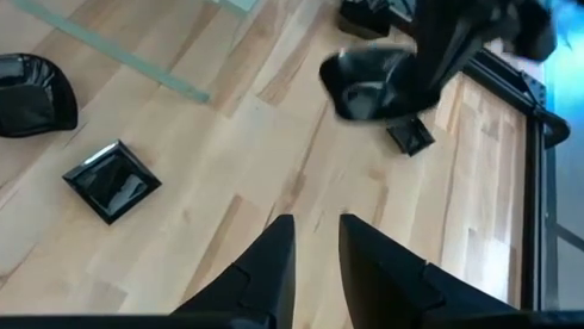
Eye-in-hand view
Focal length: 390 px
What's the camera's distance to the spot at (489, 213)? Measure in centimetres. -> Around 56.0 centimetres
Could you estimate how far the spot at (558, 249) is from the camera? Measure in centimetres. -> Around 190.4 centimetres
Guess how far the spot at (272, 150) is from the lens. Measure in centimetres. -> Around 46.0 centimetres
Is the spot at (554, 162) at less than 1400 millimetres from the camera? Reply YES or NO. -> NO
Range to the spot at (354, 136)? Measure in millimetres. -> Around 520 millimetres
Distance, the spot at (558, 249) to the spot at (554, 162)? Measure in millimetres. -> Around 551 millimetres
